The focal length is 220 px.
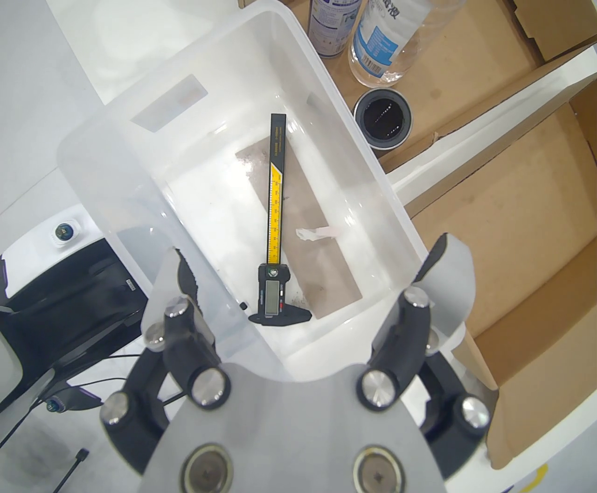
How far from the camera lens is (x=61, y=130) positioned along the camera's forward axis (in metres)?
0.81

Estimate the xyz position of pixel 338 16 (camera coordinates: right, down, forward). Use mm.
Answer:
(34, -187, 178)

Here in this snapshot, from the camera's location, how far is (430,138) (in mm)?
195

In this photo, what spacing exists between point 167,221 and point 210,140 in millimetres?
99

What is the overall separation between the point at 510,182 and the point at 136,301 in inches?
38.21

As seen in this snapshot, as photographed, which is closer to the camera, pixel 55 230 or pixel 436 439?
pixel 436 439

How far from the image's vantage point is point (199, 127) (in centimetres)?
23.3

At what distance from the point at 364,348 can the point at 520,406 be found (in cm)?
21.8

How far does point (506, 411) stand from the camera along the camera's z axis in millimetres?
248

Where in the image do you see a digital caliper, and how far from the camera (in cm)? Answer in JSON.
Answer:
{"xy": [275, 209], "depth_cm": 24.5}

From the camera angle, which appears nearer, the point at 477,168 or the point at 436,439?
the point at 436,439

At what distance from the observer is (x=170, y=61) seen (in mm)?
142

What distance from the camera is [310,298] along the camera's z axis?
0.27 m

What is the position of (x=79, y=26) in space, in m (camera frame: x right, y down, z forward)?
(-0.253, -0.243, 0.218)

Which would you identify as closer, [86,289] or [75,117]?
[86,289]

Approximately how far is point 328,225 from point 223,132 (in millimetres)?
154

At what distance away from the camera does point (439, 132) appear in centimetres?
21.4

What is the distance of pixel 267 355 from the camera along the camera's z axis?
0.26 meters
